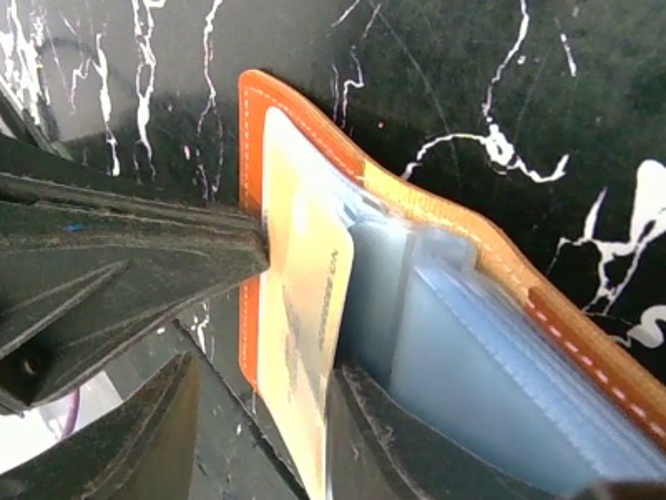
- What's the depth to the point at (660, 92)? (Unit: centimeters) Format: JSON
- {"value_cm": 9.2}
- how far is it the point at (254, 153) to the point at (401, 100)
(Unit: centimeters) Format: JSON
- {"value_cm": 5.3}
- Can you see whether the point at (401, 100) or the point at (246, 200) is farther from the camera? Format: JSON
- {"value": "point at (246, 200)"}
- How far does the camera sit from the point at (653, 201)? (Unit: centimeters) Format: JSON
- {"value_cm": 9.7}
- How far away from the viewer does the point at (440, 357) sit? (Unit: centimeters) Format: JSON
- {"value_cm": 11.7}
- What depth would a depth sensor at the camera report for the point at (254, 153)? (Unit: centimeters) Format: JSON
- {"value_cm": 17.0}
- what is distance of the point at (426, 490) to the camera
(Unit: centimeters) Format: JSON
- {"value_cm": 7.4}
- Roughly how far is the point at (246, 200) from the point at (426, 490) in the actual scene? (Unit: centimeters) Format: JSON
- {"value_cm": 12.2}
